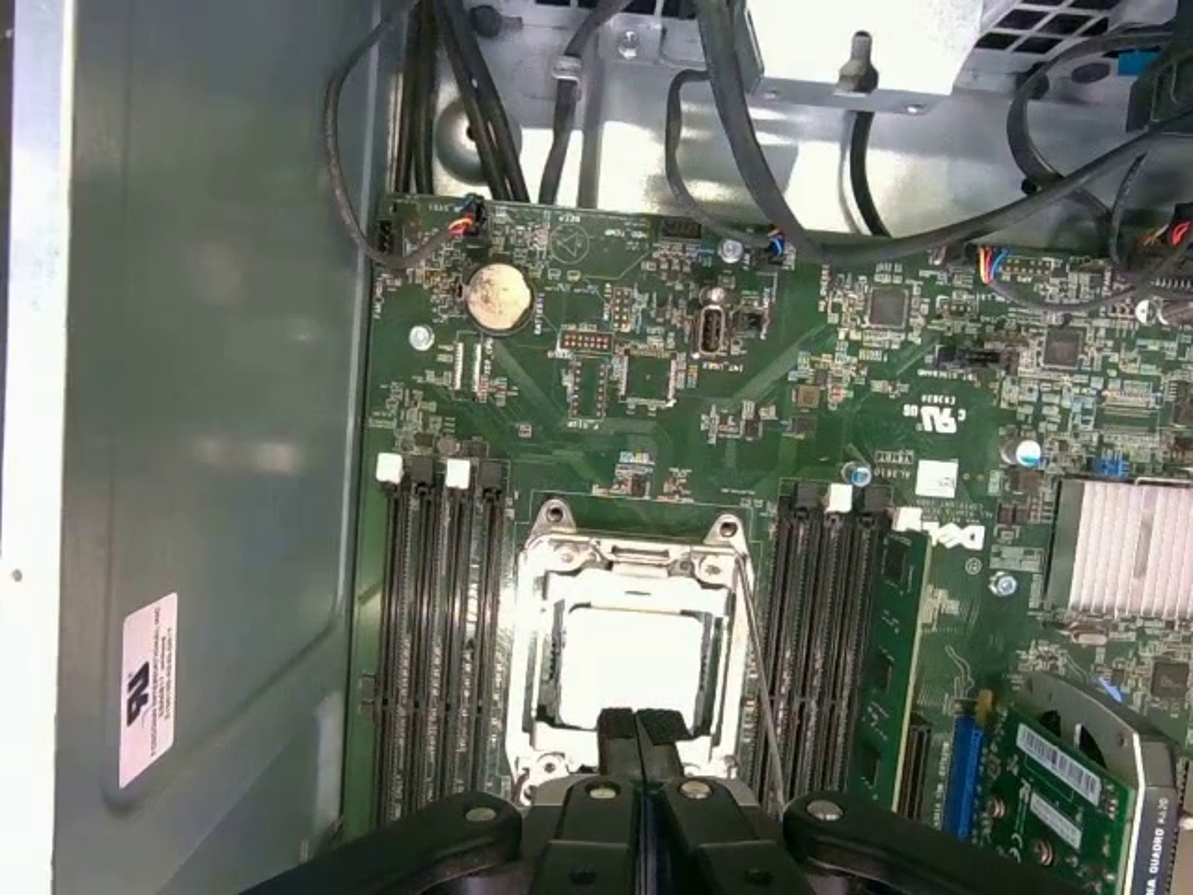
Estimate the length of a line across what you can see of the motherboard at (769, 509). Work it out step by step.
Physical size ≈ 18.1 cm
Opposite edges: (768, 800), (770, 244)
Size in the image = √((770 − 768)² + (800 − 244)²) = 556 px
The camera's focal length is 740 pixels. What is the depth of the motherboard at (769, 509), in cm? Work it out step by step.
Distance = focal length × physical size ÷ size in the image = 740 × 18.1 ÷ 556 = 24.1 cm
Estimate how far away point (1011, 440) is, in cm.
24.1
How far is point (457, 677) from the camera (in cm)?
24.3
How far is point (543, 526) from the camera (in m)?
0.240
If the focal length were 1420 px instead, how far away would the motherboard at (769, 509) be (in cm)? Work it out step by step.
Distance = focal length × physical size ÷ size in the image = 1420 × 18.1 ÷ 556 = 46.2 cm
